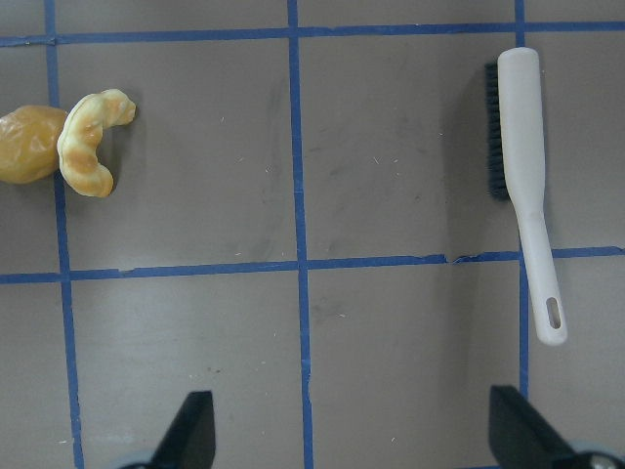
**Tell me how far into the scene the pale twisted bread stick at (104, 109) sits, measured from the camera. (Unit: meters)**
0.42 m

**Which side would I find the pale twisted bread stick at (104, 109) on relative to my fingers, left or right?**
Left

